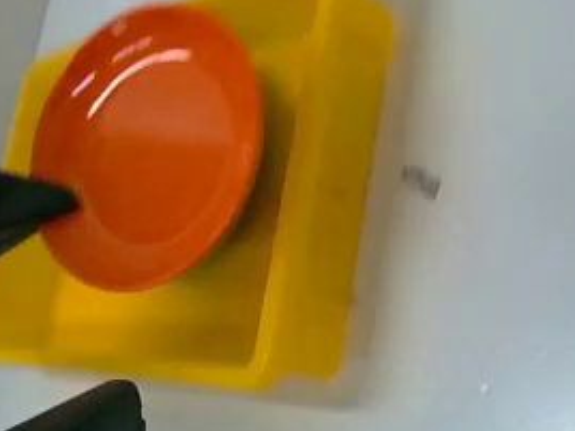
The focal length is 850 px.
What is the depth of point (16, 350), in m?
0.589
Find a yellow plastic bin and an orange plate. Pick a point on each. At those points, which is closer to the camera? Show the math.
Yellow plastic bin: pixel (286, 254), depth ≈ 40.9 cm
Orange plate: pixel (151, 121), depth ≈ 46.7 cm
Comparison: 40.9 < 46.7
Answer: yellow plastic bin
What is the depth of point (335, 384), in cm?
45.1
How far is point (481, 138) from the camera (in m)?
0.425
